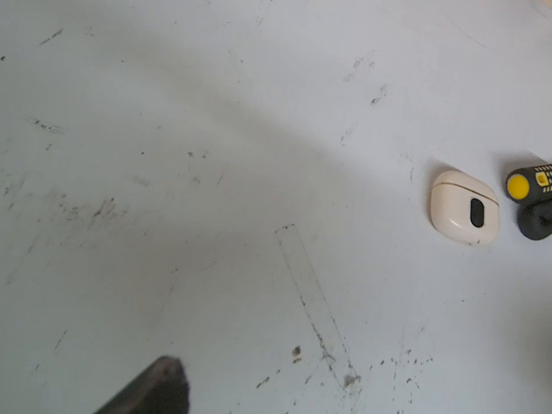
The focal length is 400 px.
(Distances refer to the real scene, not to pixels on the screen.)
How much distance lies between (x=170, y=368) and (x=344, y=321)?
0.447 ft

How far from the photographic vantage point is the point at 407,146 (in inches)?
10.64

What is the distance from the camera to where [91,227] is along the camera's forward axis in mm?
203

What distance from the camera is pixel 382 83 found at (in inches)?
11.04

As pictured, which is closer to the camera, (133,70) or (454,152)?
(133,70)

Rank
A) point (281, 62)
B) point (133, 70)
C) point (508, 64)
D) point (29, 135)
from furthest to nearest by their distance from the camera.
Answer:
point (508, 64) > point (281, 62) > point (133, 70) > point (29, 135)

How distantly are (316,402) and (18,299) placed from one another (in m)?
0.132

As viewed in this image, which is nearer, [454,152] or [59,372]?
[59,372]

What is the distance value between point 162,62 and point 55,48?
4.6 centimetres

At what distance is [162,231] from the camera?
21.1 cm

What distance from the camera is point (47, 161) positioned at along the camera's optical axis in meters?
0.206

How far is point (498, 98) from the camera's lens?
320 mm

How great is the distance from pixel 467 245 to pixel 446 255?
2.2cm

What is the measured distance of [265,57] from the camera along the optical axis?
255mm

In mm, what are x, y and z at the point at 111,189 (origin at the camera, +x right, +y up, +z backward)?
(-71, 9, -210)

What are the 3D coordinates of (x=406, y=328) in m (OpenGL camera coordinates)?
(0.078, -0.067, -0.231)

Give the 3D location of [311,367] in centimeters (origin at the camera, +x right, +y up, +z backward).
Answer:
(2.1, -7.4, -21.2)

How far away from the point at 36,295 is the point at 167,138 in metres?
0.081

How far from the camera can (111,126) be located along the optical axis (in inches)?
8.55

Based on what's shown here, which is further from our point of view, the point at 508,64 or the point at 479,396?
the point at 508,64

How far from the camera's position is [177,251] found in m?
0.210

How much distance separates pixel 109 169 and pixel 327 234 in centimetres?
11.2

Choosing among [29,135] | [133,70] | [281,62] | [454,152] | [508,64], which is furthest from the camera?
[508,64]
